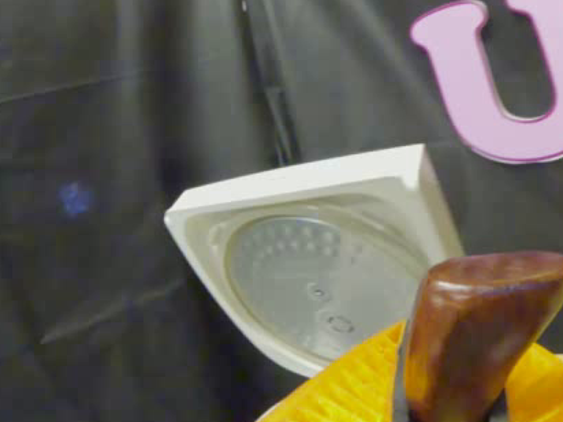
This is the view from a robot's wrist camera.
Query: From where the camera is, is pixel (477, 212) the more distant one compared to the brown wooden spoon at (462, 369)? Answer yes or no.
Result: Yes
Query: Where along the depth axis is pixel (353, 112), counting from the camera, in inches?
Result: 29.7 in from the camera.
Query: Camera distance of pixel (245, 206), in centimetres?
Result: Roughly 31.0 cm.
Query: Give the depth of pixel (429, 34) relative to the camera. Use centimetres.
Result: I'd estimate 59.4 cm.
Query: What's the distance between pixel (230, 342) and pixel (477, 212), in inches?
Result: roughly 24.3 in
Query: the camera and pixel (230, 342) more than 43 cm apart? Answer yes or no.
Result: Yes
